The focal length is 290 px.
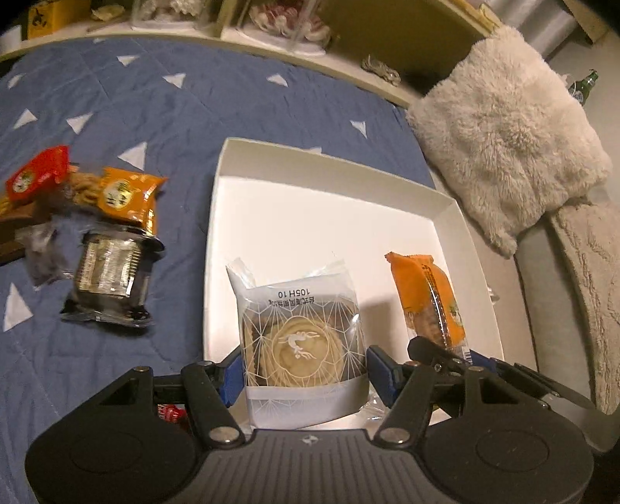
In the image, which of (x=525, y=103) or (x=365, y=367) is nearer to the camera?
(x=365, y=367)

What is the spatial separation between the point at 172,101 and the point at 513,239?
652 millimetres

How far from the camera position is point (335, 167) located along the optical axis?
0.31 metres

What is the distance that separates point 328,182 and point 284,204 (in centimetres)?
6.3

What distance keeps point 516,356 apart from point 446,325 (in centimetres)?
38.6

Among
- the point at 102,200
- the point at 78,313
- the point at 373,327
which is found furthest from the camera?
the point at 373,327

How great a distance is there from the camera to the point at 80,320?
0.597 ft

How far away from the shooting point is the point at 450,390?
0.09m

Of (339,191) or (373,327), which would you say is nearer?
(373,327)

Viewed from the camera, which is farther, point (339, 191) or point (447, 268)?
point (447, 268)

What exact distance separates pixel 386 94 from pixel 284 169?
0.41 meters

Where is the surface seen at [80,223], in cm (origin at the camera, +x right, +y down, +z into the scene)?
(-21.8, -5.7, 20.8)

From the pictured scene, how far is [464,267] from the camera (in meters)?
0.35

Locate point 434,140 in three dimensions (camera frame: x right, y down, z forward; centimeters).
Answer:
(23.6, -26.8, 45.9)

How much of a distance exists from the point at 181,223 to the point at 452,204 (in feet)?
1.17

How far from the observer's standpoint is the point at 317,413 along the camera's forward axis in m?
0.13

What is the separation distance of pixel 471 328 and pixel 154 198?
39.8 centimetres

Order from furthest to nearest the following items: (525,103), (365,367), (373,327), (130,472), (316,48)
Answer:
(316,48) → (525,103) → (373,327) → (365,367) → (130,472)

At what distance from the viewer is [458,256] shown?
14.42 inches

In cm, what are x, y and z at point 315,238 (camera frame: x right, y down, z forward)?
(0.7, -4.8, 30.7)

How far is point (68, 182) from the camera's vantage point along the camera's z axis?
0.619ft

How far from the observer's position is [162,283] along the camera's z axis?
230 mm

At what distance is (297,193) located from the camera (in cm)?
32.2
